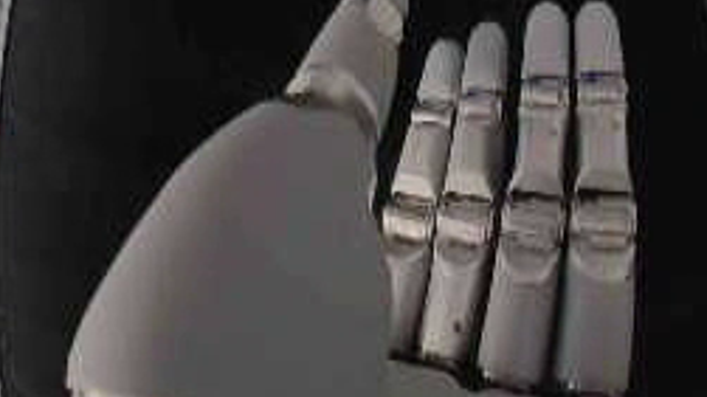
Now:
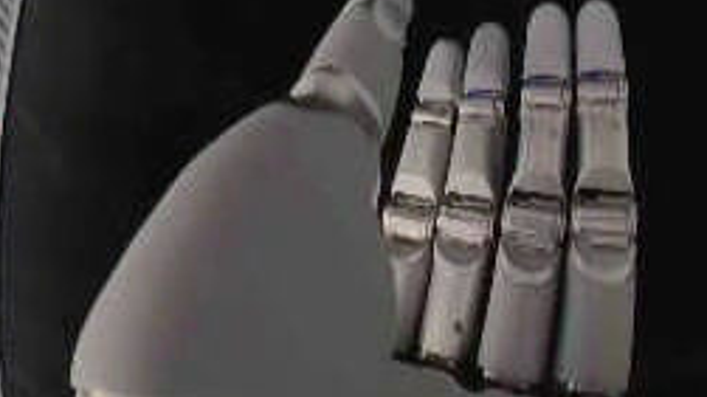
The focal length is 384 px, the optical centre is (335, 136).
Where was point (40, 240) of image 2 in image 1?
[36, 239]
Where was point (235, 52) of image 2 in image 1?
[224, 36]
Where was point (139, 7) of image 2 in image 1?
[129, 1]
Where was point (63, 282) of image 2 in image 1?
[60, 279]
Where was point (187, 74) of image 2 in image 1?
[178, 61]
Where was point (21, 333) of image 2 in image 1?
[18, 335]
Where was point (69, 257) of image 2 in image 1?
[65, 253]
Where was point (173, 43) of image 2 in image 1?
[163, 33]
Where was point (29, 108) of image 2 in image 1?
[21, 110]
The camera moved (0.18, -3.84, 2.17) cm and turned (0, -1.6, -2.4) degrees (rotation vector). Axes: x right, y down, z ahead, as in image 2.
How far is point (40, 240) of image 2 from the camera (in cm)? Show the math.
In image 1: (36, 239)
Lens distortion: too large to triangulate
Depth by eye ≈ 92.9 cm
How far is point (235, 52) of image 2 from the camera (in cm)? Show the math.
In image 1: (224, 36)
Lens distortion: too large to triangulate
Depth by eye ≈ 73.5 cm
